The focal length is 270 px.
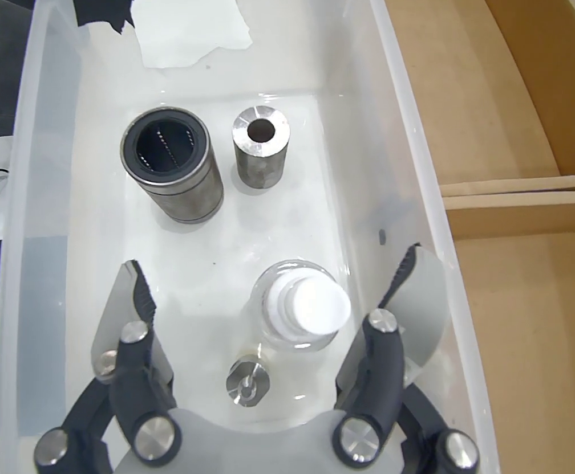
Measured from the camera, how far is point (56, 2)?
141mm

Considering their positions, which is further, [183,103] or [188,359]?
[183,103]

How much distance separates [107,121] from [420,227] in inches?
10.11

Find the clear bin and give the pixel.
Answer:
(398, 74)

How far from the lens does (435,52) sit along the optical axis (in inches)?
10.77

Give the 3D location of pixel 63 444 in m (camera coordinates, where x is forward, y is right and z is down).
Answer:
(0.061, -0.059, 0.054)

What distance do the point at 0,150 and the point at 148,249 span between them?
53.8 centimetres

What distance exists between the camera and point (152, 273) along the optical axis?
0.200 meters

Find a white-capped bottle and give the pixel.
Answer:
(313, 307)

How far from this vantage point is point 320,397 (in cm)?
18.9

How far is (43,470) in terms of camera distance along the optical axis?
0.182ft

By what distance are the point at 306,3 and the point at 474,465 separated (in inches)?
9.48

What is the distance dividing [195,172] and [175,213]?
0.050m

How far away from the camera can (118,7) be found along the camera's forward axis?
0.518 ft

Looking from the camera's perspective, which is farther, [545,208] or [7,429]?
[545,208]

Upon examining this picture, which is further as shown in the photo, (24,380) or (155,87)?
(155,87)

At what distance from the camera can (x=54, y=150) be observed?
0.449 feet

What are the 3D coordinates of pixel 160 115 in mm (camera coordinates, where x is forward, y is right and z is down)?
(159, -77, -72)

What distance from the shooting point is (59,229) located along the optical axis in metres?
0.136
